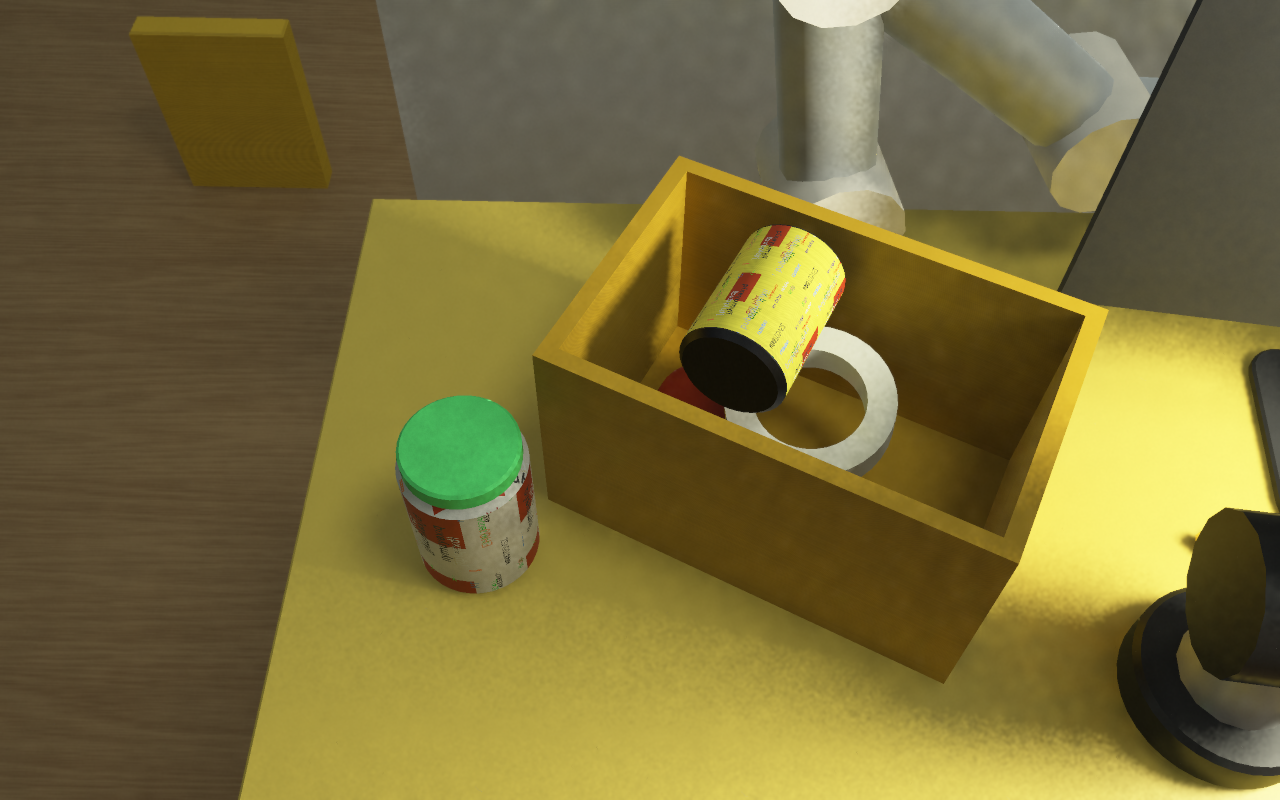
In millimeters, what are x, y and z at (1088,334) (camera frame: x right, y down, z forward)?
(276, -40, 676)

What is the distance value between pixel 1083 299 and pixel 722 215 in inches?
9.90

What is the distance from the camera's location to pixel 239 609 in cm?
164.7

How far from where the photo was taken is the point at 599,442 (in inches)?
27.63

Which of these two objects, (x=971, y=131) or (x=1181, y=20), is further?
(x=971, y=131)

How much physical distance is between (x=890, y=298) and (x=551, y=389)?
0.809ft

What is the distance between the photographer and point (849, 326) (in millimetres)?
795

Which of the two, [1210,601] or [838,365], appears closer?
[1210,601]

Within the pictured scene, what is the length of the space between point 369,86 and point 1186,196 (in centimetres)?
200.1

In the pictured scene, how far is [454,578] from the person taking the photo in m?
0.734

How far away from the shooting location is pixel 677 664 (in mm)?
727

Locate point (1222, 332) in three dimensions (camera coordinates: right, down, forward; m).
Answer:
(0.477, -0.055, 0.900)

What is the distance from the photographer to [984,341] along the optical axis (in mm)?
743

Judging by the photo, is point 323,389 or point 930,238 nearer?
point 930,238

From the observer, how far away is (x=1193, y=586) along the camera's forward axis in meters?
0.651

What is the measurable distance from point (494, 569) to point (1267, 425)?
589mm

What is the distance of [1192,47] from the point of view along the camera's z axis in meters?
0.582
